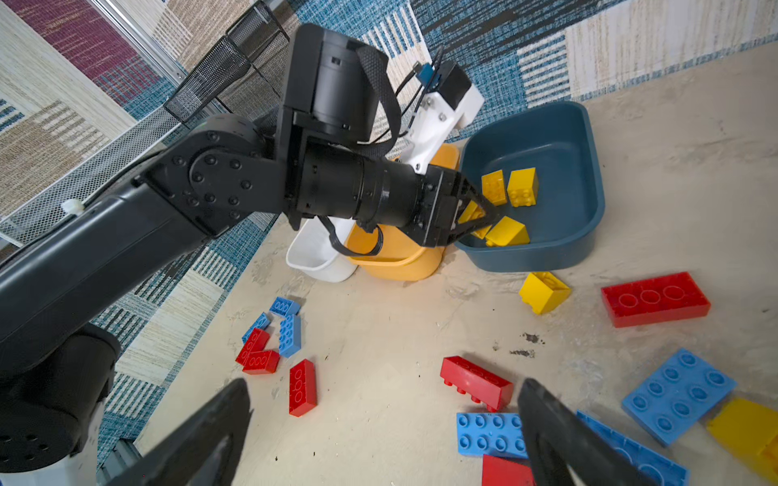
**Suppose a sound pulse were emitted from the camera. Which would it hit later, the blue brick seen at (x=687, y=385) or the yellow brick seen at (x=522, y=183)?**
the yellow brick

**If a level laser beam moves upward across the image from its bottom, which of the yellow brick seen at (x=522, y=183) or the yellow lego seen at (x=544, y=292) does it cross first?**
the yellow lego

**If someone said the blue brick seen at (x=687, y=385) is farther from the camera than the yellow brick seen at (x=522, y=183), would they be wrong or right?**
wrong

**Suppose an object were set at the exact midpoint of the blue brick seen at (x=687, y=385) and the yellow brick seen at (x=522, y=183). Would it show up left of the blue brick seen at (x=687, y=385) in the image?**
yes

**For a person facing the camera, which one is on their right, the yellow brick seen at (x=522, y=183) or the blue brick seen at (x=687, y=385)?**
the yellow brick

